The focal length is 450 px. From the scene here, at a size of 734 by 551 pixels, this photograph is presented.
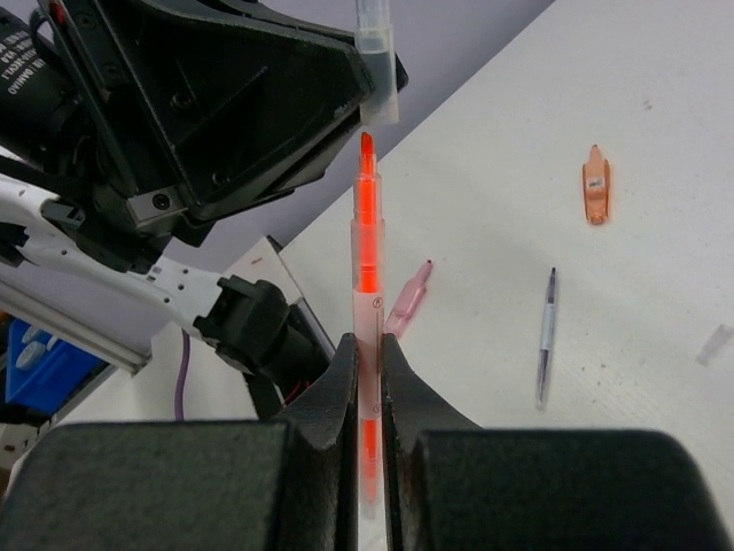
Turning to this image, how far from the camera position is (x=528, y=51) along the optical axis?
691 millimetres

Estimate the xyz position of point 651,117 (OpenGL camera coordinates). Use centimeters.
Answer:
(30.7, 18.4, -49.7)

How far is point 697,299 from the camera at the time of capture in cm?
36.8

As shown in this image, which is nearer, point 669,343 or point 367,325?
point 367,325

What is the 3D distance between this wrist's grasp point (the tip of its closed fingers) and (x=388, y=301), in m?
0.40

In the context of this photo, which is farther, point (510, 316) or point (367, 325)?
point (510, 316)

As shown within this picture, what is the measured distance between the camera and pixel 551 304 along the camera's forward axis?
0.43m

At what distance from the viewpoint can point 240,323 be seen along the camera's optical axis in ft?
1.46

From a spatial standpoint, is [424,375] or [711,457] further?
[424,375]

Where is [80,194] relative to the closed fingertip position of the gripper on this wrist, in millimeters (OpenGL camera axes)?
(-159, 66, -93)

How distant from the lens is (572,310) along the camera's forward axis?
0.42 meters

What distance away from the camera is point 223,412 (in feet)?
1.90

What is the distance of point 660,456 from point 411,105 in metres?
0.79

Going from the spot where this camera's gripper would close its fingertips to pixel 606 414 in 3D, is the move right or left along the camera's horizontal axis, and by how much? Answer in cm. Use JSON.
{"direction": "right", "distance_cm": 18.4}

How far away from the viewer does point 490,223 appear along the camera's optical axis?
0.53 metres

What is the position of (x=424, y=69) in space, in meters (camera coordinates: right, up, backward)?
(0.080, 0.350, -0.738)

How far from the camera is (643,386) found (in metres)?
0.35

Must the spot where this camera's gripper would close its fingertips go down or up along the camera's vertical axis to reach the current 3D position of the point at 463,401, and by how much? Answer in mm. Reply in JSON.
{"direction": "down", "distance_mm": 94}

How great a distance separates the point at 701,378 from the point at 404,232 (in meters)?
0.37

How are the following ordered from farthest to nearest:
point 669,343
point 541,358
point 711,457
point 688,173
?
point 688,173 → point 541,358 → point 669,343 → point 711,457

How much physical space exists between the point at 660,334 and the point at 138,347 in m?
0.74

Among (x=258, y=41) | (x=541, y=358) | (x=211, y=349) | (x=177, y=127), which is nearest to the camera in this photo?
(x=258, y=41)

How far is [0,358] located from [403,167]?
122.4 cm

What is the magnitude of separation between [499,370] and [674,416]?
0.14 m

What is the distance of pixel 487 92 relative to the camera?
27.03 inches

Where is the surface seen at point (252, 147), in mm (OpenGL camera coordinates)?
(-39, 43, -144)

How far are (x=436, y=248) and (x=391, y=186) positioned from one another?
0.545 feet
